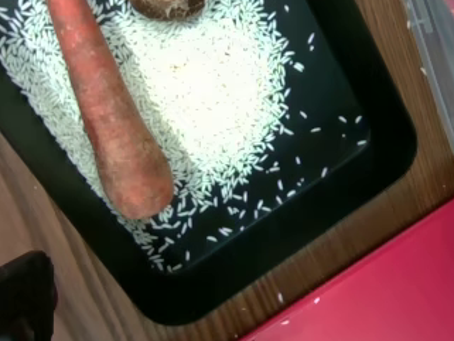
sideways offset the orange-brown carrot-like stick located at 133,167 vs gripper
2.9 inches left
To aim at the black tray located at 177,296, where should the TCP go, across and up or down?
2.4 inches left; 5.6 inches down
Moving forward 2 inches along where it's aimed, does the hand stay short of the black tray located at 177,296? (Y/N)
Y
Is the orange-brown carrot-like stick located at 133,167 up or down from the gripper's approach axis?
down
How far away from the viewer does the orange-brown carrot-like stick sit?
9.0 inches
